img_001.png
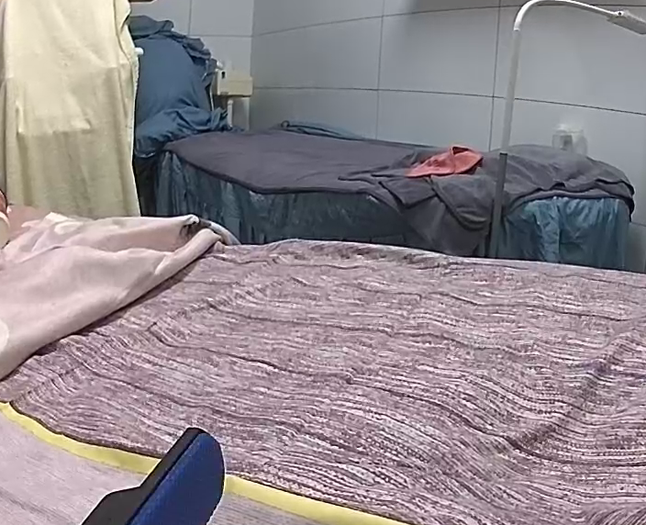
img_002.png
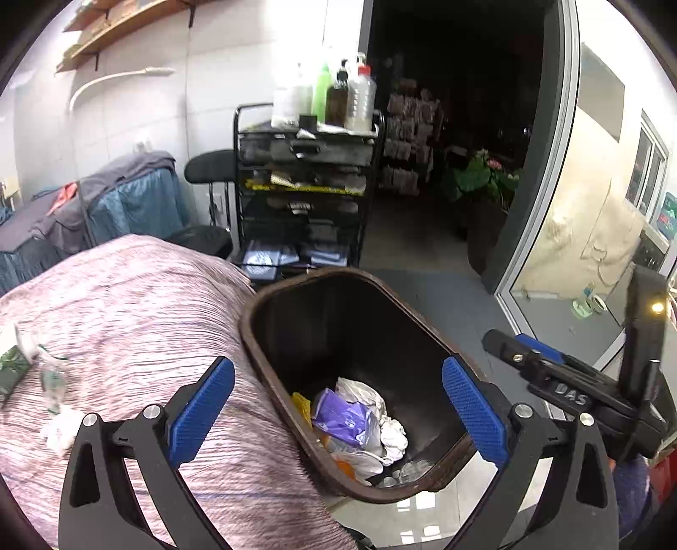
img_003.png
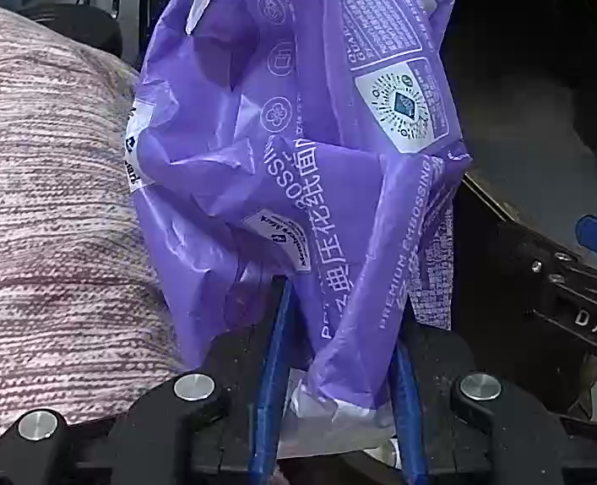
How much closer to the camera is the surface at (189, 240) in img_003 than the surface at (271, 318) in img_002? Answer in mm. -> 226 mm
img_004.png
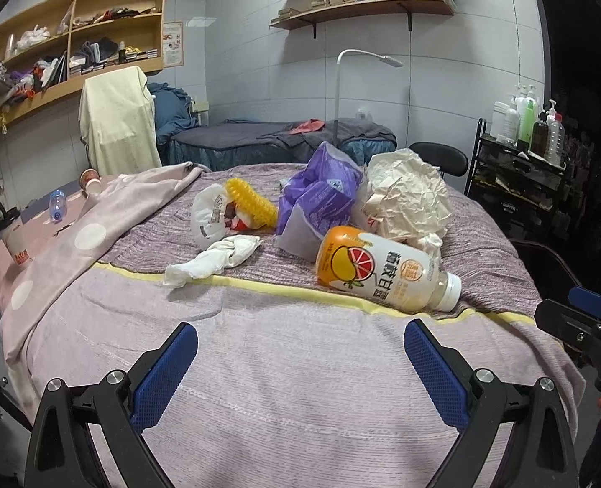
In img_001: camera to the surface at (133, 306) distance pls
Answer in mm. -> roughly 610 mm
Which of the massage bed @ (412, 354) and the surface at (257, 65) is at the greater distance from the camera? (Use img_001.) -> the surface at (257, 65)
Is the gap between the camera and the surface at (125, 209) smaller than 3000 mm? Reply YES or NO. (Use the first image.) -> YES
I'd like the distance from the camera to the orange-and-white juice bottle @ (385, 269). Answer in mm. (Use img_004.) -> roughly 214 mm
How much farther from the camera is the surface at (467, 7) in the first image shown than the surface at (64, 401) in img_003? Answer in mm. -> 1547 mm
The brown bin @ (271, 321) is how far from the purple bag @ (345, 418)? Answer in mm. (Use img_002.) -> roughly 225 mm
